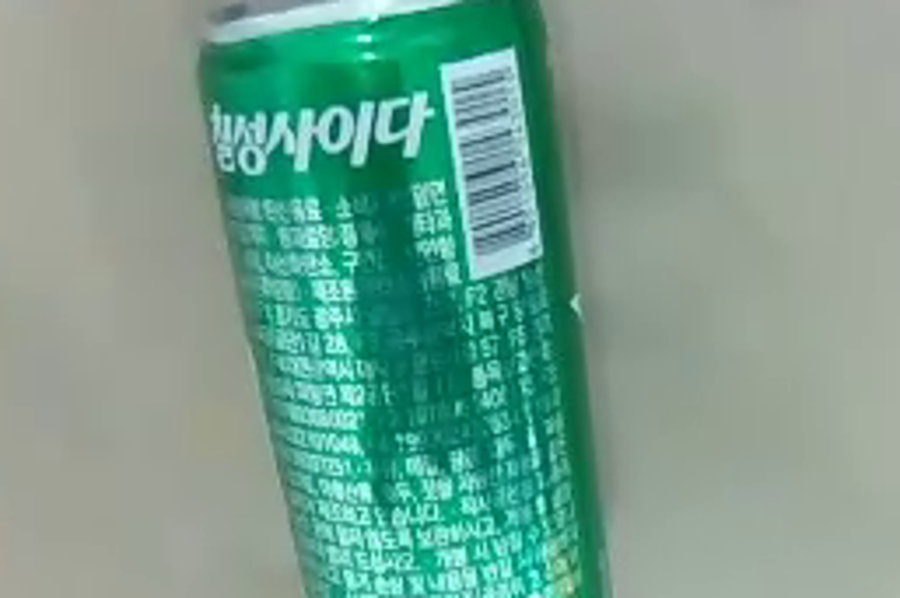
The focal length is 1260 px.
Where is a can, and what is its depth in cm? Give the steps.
Position in the image: (407, 431)
Edges: (262, 411), (584, 363)
Size in pixels = sqrt((584 - 262)^2 + (411 - 363)^2) = 326 px
Physical size: about 4.8 cm
Depth = focal length * physical size / size in pixels = 1260 * 4.8 / 326 = 18.6 cm
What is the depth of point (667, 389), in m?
0.228
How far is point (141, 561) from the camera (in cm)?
23.5
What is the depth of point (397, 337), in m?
0.169
